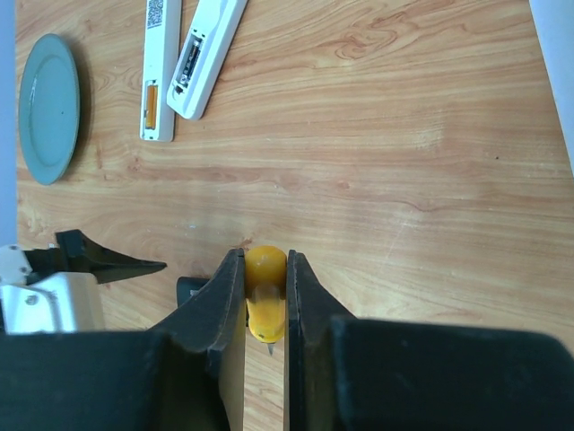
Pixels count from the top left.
Q: Give the depth of pixel 184,180 relative to the camera.
A: 39.5 cm
B: 17.8 cm
C: 26.5 cm
A: A
Q: Compute the depth of pixel 419,275 in camera coordinates.
A: 79.2 cm
B: 37.3 cm
C: 54.3 cm
D: 25.6 cm
A: D
Q: Say which is more distant from the camera: pixel 344,215 or pixel 478,173.
A: pixel 478,173
B: pixel 344,215
A: B
Q: Depth of pixel 572,226 from the viewer?
A: 37.3 cm
B: 20.8 cm
A: B
